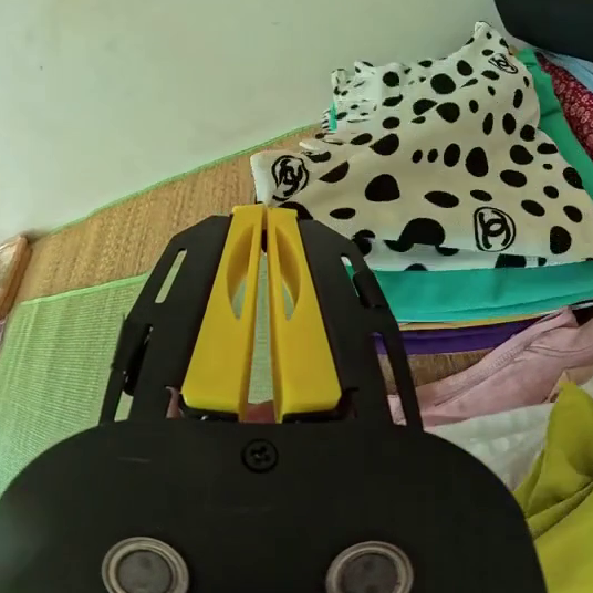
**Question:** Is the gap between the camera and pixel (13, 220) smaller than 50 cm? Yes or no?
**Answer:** no

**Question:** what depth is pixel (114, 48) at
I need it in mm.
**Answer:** roughly 382 mm

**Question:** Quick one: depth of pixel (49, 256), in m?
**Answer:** roughly 0.83 m

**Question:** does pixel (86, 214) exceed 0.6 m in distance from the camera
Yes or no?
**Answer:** yes

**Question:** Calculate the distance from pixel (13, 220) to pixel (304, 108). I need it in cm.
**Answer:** roughly 114 cm

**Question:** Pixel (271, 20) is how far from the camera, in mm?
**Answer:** roughly 378 mm

